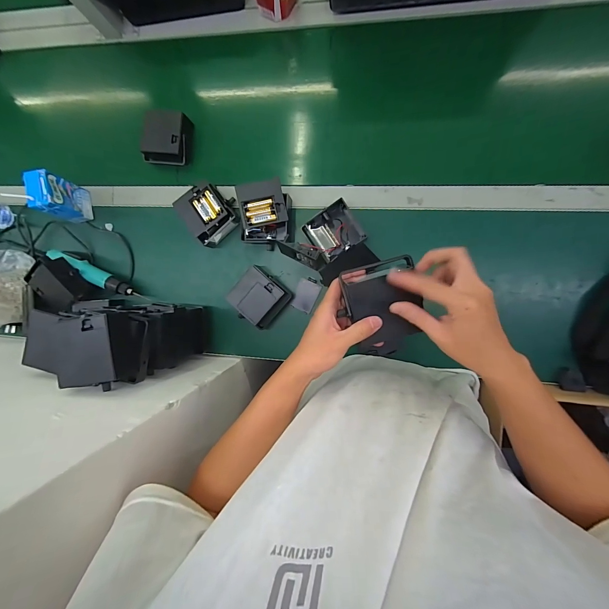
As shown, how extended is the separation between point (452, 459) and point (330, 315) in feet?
0.612

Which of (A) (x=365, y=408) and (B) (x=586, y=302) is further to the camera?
(B) (x=586, y=302)

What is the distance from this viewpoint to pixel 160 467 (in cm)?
36.4

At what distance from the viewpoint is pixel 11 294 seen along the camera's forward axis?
63.6cm

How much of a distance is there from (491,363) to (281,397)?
238mm

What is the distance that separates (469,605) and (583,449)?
22.2cm

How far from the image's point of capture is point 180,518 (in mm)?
285

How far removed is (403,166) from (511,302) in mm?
478

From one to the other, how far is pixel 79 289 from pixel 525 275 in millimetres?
847

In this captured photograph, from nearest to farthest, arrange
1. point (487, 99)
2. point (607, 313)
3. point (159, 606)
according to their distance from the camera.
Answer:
point (159, 606)
point (607, 313)
point (487, 99)

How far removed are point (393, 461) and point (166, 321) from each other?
14.92 inches

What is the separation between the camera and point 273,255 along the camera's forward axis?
0.594m

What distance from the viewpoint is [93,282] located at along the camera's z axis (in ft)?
2.017

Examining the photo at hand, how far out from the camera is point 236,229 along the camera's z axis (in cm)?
59.3

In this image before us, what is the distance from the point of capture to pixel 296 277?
587 mm

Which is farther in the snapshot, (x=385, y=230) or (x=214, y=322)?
(x=214, y=322)

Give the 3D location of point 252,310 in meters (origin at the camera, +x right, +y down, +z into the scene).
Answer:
(-0.097, 0.010, 0.555)

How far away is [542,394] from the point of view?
0.307 meters

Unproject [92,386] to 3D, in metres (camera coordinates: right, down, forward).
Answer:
(-0.277, 0.105, 0.395)

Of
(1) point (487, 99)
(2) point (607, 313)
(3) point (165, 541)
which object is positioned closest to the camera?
(3) point (165, 541)

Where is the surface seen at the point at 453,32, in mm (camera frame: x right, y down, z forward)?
(299, -549, 582)

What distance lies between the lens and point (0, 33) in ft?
2.199

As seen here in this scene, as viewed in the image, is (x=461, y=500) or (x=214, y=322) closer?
(x=461, y=500)
